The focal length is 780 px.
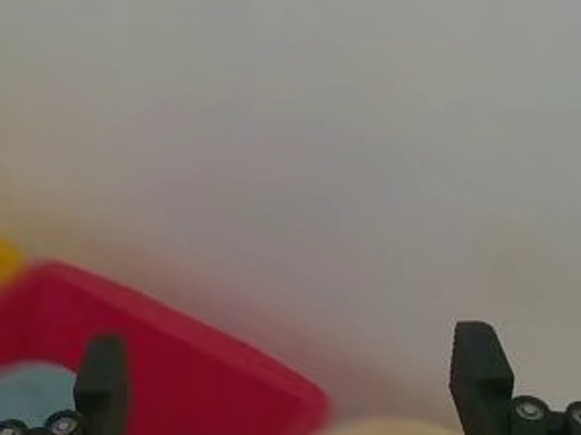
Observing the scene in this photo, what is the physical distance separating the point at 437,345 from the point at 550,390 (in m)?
0.051

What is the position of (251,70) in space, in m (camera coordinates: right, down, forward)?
(-0.017, -0.066, 0.346)

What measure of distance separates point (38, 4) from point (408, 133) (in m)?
0.218

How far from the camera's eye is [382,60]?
0.998ft

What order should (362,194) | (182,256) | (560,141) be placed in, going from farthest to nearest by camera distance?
(182,256)
(362,194)
(560,141)

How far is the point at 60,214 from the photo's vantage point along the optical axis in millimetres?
481

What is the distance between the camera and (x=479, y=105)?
290 mm

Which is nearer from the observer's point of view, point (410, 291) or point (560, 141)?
point (560, 141)

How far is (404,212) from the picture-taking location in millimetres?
336

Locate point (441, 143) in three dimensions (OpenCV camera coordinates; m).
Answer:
(0.059, -0.029, 0.308)

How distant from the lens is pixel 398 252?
35.0 centimetres

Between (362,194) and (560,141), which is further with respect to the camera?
(362,194)

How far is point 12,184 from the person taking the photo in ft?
1.623

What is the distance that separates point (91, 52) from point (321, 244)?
0.157 metres

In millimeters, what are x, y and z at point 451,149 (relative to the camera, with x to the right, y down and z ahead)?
(63, -27, 307)

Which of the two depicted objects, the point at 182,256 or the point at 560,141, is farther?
the point at 182,256

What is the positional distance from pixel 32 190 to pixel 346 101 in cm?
24.9

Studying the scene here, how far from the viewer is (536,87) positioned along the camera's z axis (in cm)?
27.4

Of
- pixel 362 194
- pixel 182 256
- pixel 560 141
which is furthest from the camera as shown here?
pixel 182 256

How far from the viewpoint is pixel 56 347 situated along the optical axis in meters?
0.425

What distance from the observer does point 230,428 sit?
1.252 feet

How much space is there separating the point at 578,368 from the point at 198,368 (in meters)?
0.172

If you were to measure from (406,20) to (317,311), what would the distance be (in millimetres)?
163
